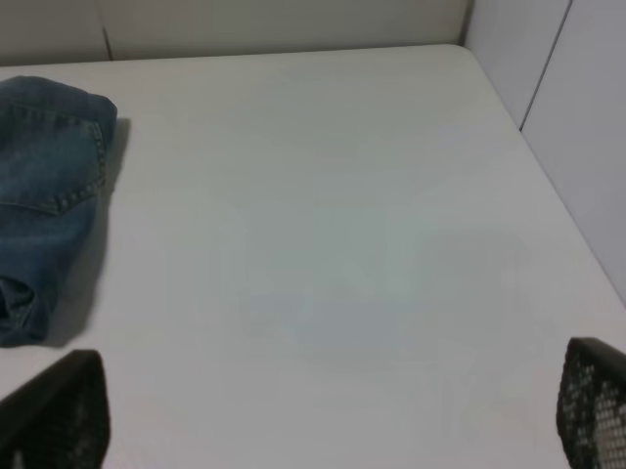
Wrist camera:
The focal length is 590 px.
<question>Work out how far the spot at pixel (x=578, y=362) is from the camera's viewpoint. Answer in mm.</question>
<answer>114 millimetres.</answer>
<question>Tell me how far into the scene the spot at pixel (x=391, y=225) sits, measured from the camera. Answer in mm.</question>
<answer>507 millimetres.</answer>
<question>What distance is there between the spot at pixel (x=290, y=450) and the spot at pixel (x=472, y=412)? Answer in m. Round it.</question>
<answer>0.12 metres.</answer>
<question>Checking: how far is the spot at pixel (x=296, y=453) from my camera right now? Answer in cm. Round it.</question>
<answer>37 centimetres.</answer>
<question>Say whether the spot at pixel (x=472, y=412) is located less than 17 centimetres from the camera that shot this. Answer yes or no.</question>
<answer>No.</answer>
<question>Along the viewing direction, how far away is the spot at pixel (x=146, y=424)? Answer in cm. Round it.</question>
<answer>38 centimetres.</answer>
